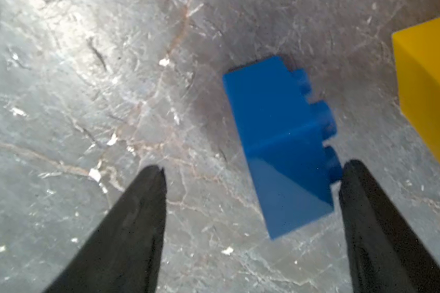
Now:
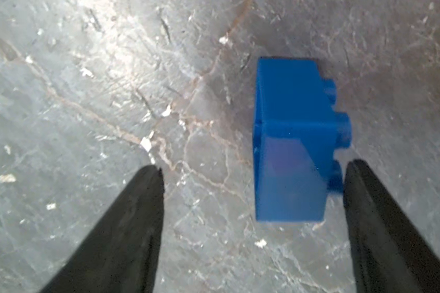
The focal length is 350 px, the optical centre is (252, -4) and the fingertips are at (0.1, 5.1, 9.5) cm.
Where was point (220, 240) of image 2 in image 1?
[185, 254]
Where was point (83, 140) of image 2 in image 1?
[25, 179]
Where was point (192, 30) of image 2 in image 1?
[129, 56]
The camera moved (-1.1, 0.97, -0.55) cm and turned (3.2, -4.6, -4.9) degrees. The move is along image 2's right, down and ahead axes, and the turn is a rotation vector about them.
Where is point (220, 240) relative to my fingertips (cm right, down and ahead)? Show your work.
In image 1: (185, 254)
Lens distortion: small
Corrected for the turn = (185, 254) rotated by (-3.2, 4.6, 4.9) degrees = (188, 275)
Parallax in y = 275 − 240 = 35 px
Pixels from centre = 275 − (-4) = 279 px
Depth = (focal length × move down − pixels from centre × move ahead) ÷ parallax = (350 × 0.97 − 279 × (-0.55)) ÷ 35 = (339.5 − (-153.45)) ÷ 35 = 492.95 ÷ 35 = 14.1 cm
Right of the camera ≈ -1.3 cm
Down from the camera ≈ 9.2 cm
Offset = (right, down, depth) − fingertips = (-1.3, 9.2, 14.1) − (0.1, 5.1, 9.5) = (-1.4, 4.1, 4.6) cm
If I closed now, would that point be between the fingertips? no
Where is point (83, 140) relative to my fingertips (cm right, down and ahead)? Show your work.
In image 1: (25, 179)
Lens distortion: small
Corrected for the turn = (25, 179) rotated by (-3.2, 4.6, 4.9) degrees = (42, 176)
Parallax in x = 42 − 83 = -41 px
Pixels from centre = 42 − 252 = -210 px
Depth = (focal length × move right − pixels from centre × move ahead) ÷ parallax = (350 × (-1.1) − (-210) × (-0.55)) ÷ (-41) = (-385 − 115.5) ÷ (-41) = -500.5 ÷ (-41) = 12.2 cm
Right of the camera ≈ -5.9 cm
Down from the camera ≈ 4.7 cm
Offset = (right, down, depth) − fingertips = (-5.9, 4.7, 12.2) − (0.1, 5.1, 9.5) = (-6.0, -0.4, 2.7) cm
If I closed now, would that point be between the fingertips? no
